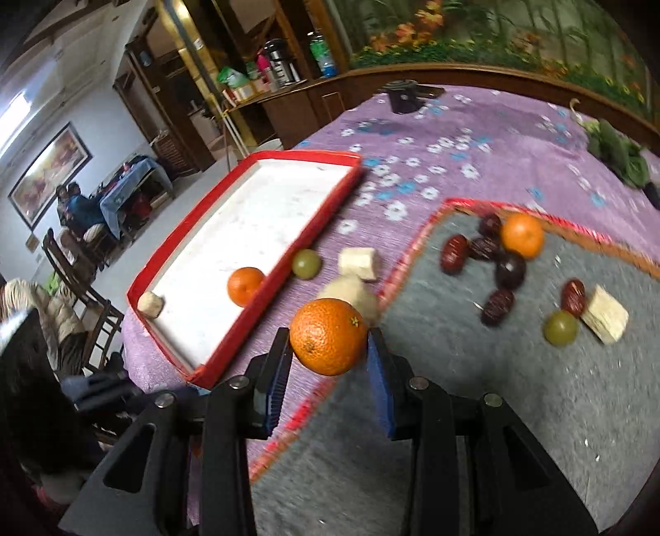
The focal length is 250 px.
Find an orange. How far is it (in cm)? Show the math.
Location: (328, 332)
Opposite edges: (300, 308), (355, 363)
Apparent size = √((355 - 300)² + (363 - 308)²) = 78 px
True size ≈ 3.4 cm
Distance = focal length × true size / apparent size = 250 × 3.4 / 78 = 10.9 cm
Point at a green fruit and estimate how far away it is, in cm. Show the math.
Location: (305, 266)
Opposite edges: (303, 279), (310, 249)
Apparent size = √((310 - 303)² + (279 - 249)²) = 31 px
True size ≈ 2.6 cm
Distance = focal length × true size / apparent size = 250 × 2.6 / 31 = 21.0 cm
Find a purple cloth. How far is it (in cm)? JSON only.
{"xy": [475, 142], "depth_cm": 27.8}
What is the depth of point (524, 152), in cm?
23.0
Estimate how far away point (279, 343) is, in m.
0.10
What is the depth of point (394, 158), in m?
0.30
